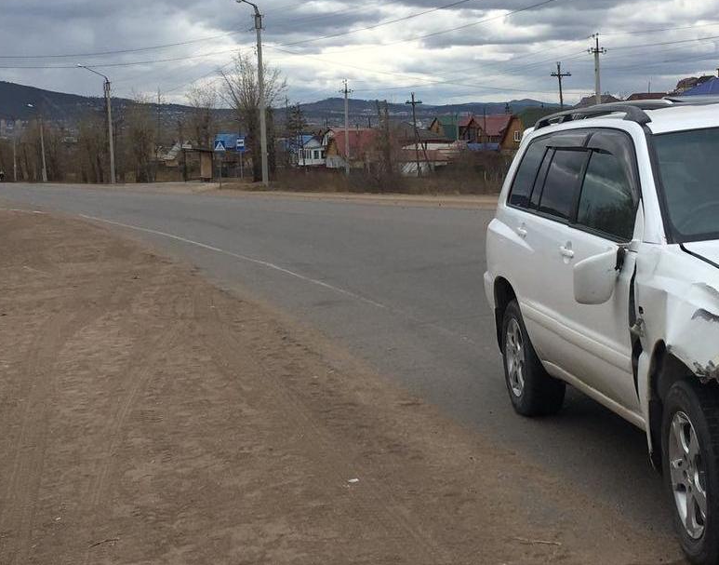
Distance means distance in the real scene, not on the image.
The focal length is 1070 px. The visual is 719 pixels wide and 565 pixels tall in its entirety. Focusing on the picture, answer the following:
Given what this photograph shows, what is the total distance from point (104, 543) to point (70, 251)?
1862cm

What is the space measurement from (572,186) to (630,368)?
63.0 inches

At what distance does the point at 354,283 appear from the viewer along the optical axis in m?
15.3

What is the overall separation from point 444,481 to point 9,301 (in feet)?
35.8

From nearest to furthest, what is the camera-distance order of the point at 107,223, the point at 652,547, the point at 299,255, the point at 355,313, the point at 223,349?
the point at 652,547
the point at 223,349
the point at 355,313
the point at 299,255
the point at 107,223

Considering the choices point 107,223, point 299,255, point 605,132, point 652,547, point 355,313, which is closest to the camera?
point 652,547

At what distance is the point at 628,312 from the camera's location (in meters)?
5.13

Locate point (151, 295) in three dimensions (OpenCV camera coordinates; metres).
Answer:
(-2.90, 0.18, 15.01)

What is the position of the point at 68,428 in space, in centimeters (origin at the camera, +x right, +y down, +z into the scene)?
(-209, 105, 775)

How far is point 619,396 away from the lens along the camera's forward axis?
17.9 feet

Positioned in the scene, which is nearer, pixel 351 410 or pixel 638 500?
pixel 638 500

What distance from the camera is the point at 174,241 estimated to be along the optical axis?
25422 millimetres

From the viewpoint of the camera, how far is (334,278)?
52.5 feet

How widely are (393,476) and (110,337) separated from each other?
20.3 feet

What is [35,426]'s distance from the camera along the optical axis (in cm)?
787

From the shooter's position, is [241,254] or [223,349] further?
[241,254]

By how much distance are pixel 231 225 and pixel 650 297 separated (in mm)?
25323

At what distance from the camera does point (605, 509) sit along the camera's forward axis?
5.38 meters

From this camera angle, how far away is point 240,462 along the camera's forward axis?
6.60 meters

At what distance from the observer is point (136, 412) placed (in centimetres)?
808

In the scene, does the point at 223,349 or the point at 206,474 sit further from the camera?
the point at 223,349

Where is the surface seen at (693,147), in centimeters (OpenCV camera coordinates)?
(173, -70, 546)

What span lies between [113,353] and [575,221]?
5.84m
